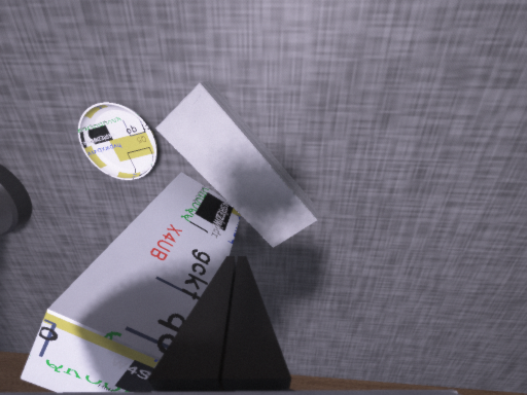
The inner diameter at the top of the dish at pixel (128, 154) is 67 millimetres.
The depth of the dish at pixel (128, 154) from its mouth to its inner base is 9 millimetres.
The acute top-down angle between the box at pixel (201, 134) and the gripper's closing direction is 49°.
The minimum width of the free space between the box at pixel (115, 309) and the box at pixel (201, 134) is 10 millimetres.
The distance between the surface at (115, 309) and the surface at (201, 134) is 130 millimetres.
